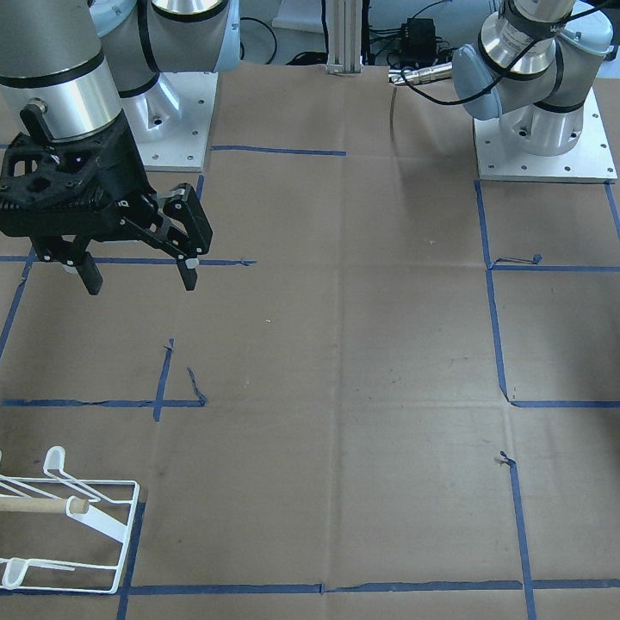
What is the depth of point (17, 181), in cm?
41.1
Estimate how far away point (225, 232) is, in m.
0.99
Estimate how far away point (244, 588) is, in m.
0.73
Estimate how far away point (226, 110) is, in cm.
113.8
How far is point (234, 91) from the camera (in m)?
1.16
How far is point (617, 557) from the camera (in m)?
0.77
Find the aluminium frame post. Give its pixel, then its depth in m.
(344, 16), 1.088 m
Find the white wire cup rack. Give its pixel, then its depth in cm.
(51, 530), 74.7 cm
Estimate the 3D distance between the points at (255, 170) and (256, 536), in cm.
61.7
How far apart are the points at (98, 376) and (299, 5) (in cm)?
197.7
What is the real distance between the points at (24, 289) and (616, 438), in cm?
91.0
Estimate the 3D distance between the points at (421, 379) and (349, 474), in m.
0.17
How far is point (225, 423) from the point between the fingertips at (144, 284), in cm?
31.0
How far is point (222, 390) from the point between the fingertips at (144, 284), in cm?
31.0
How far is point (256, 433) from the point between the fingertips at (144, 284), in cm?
32.0
